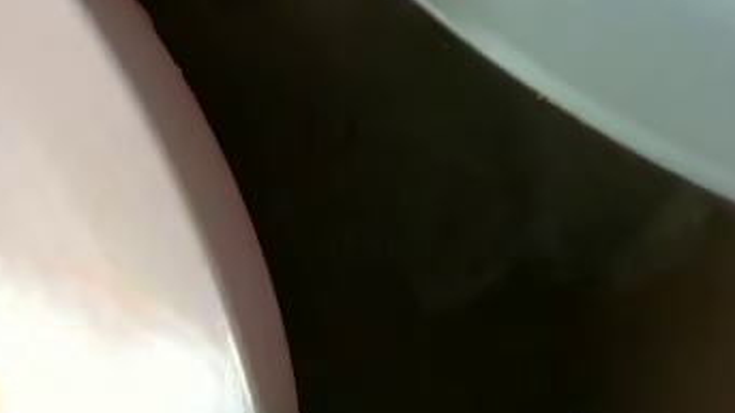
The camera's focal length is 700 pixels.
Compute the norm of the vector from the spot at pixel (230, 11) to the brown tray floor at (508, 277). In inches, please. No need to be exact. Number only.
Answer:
2
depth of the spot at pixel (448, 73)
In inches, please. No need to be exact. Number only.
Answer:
3
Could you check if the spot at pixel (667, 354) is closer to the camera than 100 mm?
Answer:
Yes.
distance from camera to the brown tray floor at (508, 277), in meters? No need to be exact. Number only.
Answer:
0.08
